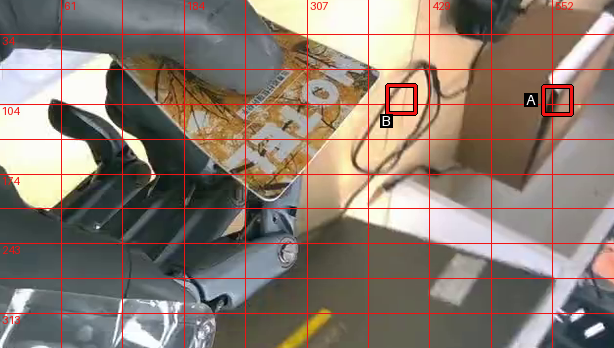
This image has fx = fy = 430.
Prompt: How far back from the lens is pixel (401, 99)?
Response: about 0.551 m

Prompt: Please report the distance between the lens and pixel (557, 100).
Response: about 0.608 m

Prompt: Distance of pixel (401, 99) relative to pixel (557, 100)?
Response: about 0.229 m

